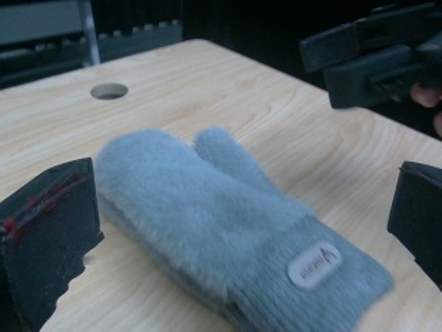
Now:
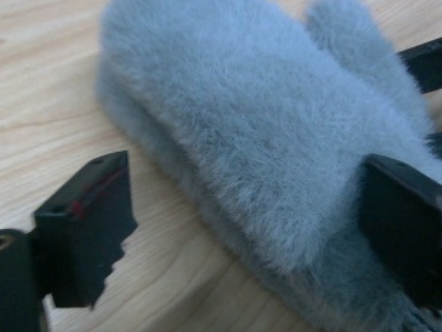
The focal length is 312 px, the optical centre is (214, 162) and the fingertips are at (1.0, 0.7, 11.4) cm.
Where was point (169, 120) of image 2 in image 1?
[121, 208]
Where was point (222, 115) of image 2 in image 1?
[140, 200]
